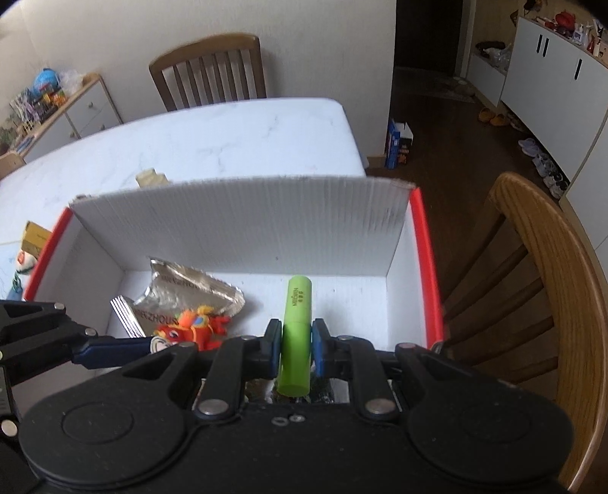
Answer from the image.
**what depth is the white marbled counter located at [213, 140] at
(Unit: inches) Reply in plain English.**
About 15.4 inches from the camera.

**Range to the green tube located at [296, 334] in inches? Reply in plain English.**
I'd say 5.4 inches.

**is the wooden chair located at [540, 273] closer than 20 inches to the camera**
yep

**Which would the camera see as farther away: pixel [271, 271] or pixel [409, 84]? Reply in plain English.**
Pixel [409, 84], it's more distant.

